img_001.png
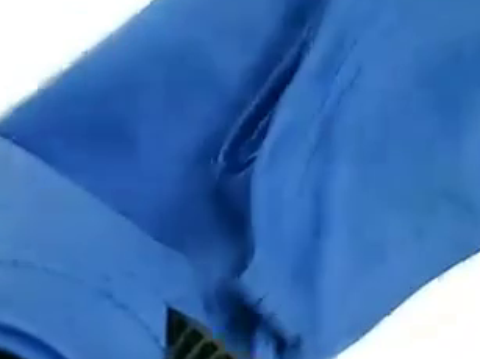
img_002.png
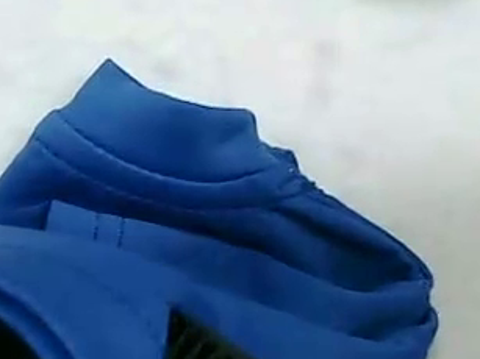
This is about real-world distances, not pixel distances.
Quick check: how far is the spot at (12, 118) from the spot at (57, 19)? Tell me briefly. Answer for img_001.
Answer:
Roughly 3 centimeters.
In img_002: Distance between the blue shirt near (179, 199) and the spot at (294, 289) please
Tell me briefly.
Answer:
approx 3 centimeters
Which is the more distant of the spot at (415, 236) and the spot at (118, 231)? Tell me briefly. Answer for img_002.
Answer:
The spot at (415, 236).
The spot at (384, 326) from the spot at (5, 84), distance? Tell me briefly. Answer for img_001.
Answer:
14 centimeters
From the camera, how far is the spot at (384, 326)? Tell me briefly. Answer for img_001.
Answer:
I'd say 23 centimeters.
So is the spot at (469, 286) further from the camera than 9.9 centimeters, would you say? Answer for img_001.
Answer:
Yes
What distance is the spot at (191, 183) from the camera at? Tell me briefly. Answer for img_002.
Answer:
Close to 15 centimeters.
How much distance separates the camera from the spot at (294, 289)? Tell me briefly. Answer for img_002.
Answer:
Maybe 15 centimeters.
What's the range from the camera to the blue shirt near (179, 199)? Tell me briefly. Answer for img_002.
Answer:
15 centimeters from the camera.
